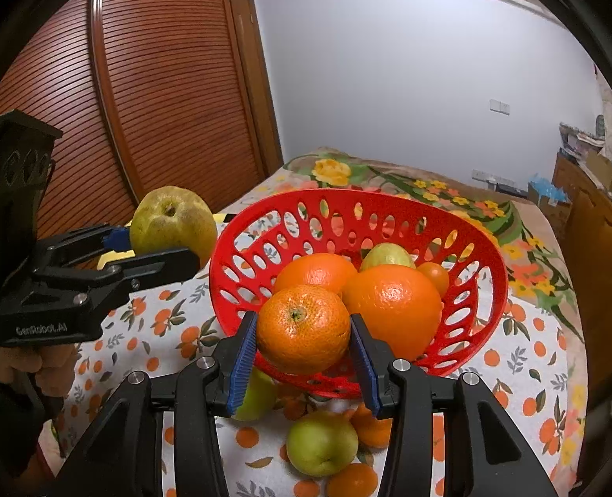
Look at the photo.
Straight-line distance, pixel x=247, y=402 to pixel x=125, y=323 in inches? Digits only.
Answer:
10.2
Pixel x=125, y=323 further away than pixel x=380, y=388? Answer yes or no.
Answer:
yes
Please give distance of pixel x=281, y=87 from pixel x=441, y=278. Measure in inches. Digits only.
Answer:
90.1
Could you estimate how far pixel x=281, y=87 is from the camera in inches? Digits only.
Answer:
73.6
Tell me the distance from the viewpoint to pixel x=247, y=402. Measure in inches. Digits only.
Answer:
5.9
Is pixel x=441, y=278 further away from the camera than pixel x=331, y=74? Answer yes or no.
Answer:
no
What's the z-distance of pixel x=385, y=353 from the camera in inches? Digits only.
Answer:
3.3
